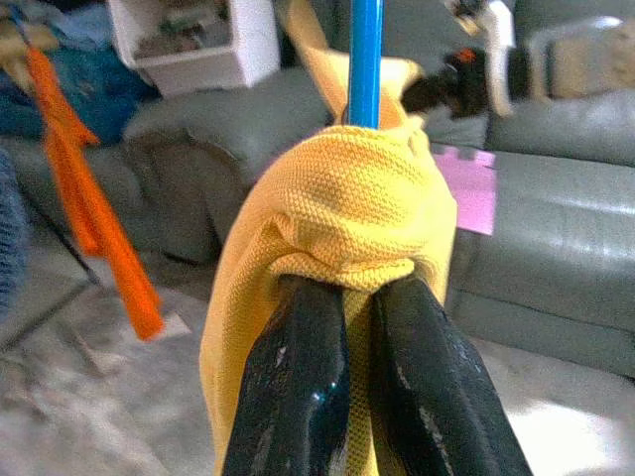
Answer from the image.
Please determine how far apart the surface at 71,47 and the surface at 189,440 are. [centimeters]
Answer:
101.7
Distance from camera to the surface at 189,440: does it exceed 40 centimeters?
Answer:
yes
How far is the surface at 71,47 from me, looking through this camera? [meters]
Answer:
1.029
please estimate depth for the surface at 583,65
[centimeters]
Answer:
31.5
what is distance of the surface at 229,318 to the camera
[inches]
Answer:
3.5
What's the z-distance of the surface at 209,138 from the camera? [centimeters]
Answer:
92.5
